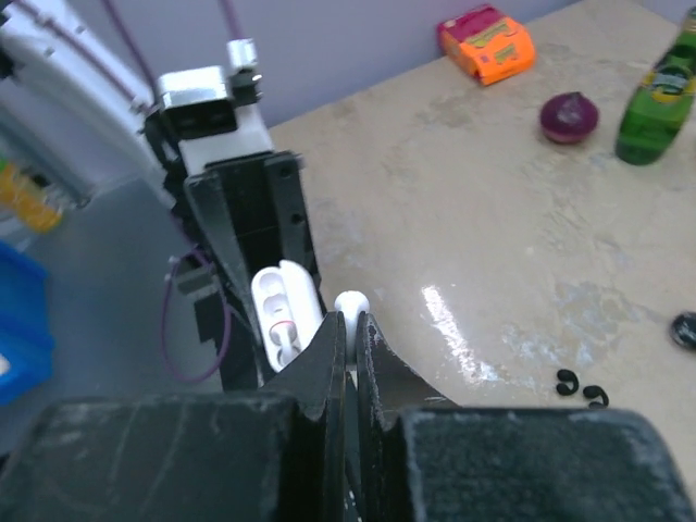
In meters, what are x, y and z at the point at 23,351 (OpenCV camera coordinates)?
(-0.415, 0.105, 0.526)

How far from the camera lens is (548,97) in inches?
26.14

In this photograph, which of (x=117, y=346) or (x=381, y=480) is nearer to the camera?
(x=381, y=480)

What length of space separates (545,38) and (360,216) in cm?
48.0

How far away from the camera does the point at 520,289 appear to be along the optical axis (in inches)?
19.88

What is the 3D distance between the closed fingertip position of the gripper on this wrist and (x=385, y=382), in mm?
67

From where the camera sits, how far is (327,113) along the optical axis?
75.3 centimetres

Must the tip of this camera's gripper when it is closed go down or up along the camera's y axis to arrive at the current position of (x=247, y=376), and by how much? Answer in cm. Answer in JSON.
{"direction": "down", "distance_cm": 11.2}

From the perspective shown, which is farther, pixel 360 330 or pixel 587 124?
pixel 587 124

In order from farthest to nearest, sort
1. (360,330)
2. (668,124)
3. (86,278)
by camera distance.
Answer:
1. (86,278)
2. (668,124)
3. (360,330)

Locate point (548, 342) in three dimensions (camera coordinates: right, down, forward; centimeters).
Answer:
(21.0, 8.1, 46.7)

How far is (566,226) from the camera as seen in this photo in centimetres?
53.6

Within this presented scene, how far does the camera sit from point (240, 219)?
30.2 centimetres

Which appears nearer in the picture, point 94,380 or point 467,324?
point 467,324

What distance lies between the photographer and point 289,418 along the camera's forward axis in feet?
0.125

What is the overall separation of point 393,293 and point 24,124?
0.620 m

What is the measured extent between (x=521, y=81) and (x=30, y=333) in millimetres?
814

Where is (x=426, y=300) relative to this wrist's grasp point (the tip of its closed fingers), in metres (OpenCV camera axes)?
(0.087, 0.022, 0.374)

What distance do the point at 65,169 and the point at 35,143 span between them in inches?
2.32

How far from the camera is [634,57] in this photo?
2.206 feet

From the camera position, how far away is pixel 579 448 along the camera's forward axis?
0.031 m

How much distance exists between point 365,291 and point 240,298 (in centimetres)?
29.0

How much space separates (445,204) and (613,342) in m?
0.266

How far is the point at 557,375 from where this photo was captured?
444 millimetres

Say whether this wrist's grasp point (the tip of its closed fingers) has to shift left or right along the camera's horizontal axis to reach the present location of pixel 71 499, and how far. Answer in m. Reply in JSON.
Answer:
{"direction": "left", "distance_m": 0.018}

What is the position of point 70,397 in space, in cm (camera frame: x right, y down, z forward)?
(-37.0, 16.7, 54.5)

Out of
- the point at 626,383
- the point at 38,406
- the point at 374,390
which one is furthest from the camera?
the point at 38,406
